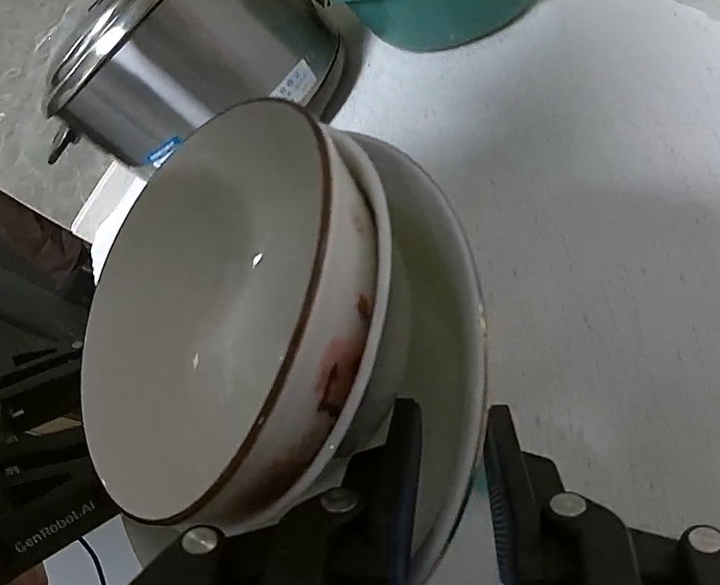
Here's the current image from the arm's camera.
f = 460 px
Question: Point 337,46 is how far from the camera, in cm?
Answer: 35.9 cm

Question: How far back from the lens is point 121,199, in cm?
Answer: 51.2 cm

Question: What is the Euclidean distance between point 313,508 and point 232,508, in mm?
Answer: 24 mm

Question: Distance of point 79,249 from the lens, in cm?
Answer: 62.7 cm

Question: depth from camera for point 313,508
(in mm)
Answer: 77 mm

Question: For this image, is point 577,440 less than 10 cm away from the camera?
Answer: No

